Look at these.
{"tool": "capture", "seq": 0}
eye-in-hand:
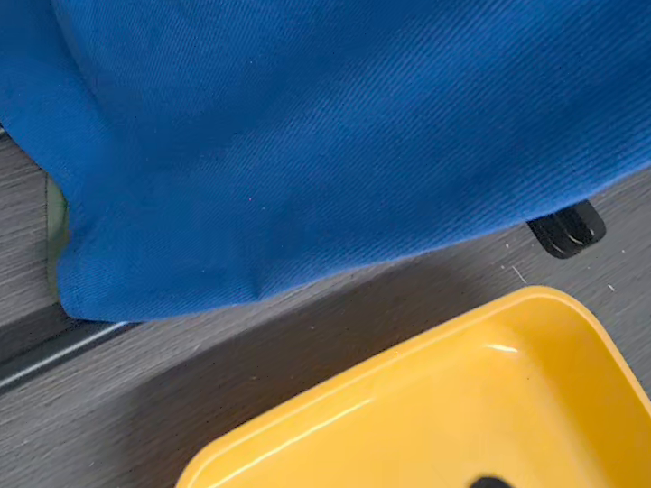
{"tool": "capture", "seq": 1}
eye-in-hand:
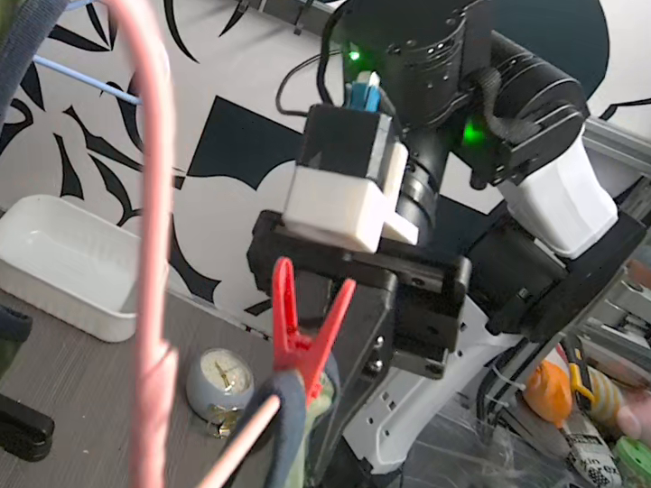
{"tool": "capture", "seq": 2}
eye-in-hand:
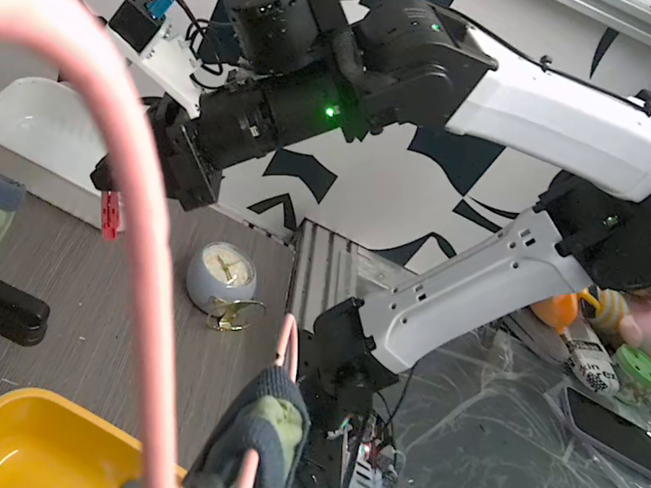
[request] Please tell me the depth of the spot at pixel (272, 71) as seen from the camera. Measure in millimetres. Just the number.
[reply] 408
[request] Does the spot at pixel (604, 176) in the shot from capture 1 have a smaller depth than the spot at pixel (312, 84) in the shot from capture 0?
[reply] No.
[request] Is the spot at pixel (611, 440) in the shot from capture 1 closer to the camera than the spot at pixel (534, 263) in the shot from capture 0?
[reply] No.
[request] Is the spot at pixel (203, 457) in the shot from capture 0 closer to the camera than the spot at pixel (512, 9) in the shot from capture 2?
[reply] Yes.
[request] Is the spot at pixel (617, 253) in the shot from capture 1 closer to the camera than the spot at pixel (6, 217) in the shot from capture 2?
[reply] No.
